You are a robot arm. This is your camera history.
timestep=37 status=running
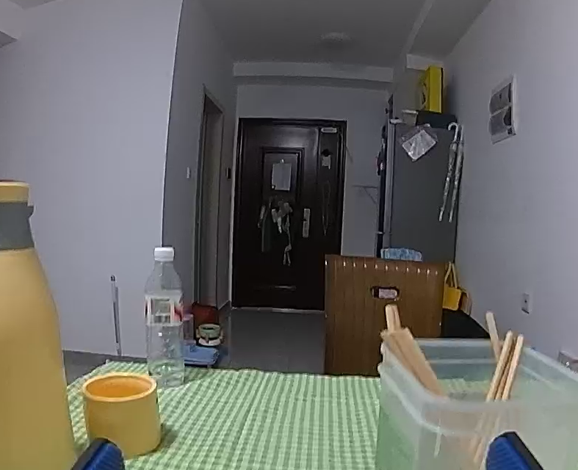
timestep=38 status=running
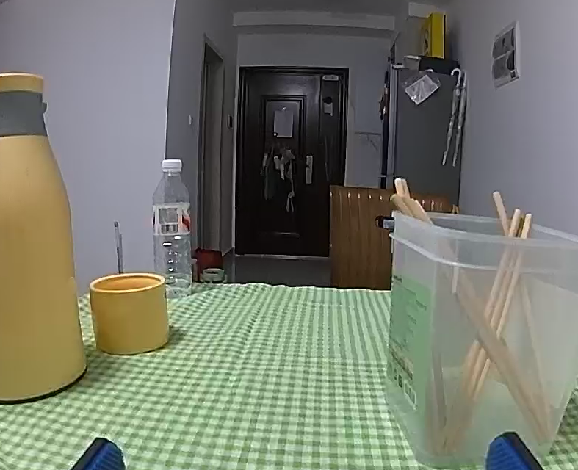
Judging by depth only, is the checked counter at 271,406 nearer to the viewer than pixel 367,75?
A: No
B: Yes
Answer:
B
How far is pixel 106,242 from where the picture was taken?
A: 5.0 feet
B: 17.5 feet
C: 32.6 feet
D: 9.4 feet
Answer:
D
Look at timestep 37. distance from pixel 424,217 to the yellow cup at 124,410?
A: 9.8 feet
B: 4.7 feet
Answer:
A
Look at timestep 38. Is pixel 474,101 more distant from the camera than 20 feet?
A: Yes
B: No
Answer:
B
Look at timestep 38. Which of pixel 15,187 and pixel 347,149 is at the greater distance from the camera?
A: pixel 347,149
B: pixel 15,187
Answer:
A
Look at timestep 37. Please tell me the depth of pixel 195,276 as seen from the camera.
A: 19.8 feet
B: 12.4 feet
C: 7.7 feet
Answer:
B
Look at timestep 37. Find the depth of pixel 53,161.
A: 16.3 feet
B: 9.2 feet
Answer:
B
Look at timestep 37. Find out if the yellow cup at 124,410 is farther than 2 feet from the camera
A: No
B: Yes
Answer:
A
